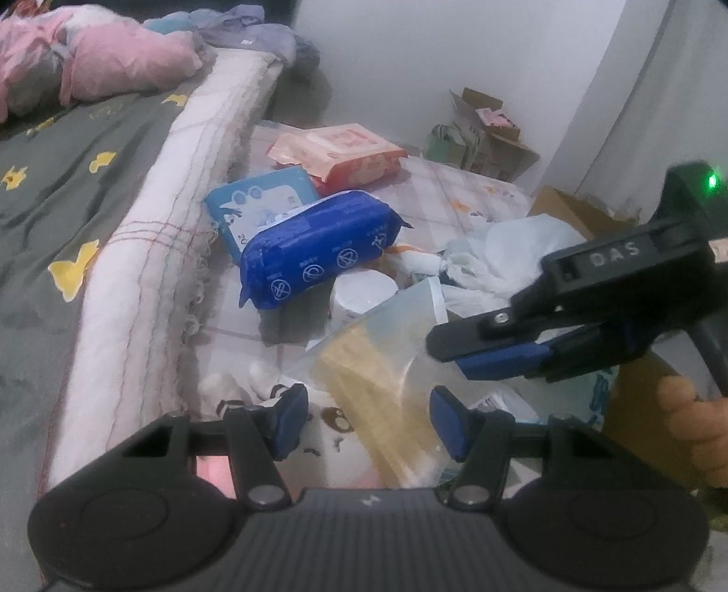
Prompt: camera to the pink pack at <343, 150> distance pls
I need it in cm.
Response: 43.6

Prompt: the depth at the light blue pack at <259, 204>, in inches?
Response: 12.6

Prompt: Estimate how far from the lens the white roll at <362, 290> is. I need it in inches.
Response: 9.7

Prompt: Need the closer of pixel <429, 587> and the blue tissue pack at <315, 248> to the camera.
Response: pixel <429, 587>

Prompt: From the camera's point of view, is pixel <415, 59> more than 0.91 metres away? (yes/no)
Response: Yes

